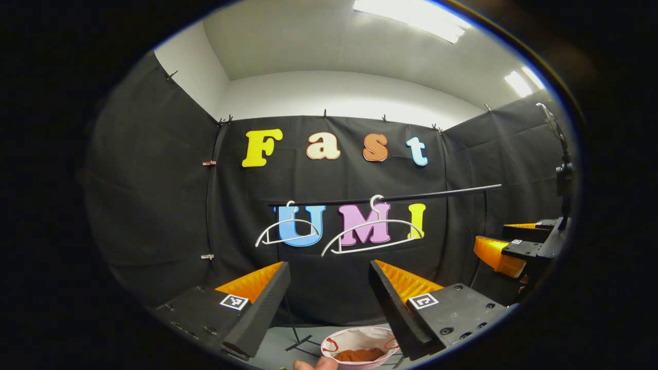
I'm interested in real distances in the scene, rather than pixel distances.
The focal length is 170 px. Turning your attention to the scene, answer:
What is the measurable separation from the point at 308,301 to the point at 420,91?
3.092 m

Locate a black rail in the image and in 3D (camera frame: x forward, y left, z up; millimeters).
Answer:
[385, 199], at (504, -185, -43)

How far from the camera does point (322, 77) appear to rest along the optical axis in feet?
5.813

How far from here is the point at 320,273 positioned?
899mm

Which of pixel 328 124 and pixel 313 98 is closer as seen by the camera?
pixel 328 124

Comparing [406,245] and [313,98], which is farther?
[313,98]

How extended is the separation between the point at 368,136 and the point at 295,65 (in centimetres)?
179.1

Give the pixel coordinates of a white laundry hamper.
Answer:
[354, 336]

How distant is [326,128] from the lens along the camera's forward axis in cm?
119.3

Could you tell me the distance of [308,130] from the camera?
3.837ft

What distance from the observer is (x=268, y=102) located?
5.402 ft

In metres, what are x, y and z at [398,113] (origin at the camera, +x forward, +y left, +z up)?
(1.651, -0.837, 1.004)

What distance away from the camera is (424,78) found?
167.8 centimetres

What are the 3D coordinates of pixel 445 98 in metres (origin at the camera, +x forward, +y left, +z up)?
(1.763, -1.909, 1.643)

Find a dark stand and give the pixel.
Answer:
(563,169)

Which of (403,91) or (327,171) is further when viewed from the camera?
(403,91)

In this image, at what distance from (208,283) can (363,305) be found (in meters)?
1.054

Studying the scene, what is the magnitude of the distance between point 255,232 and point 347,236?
585 millimetres

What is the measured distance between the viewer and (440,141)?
1.236 metres

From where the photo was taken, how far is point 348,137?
3.850ft
